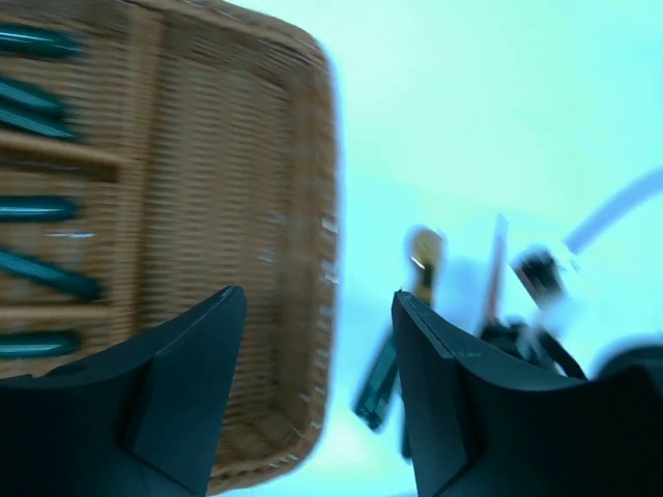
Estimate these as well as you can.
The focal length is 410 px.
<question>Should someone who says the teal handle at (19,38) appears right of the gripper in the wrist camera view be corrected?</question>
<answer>Yes</answer>
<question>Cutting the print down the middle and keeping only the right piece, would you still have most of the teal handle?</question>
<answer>No</answer>
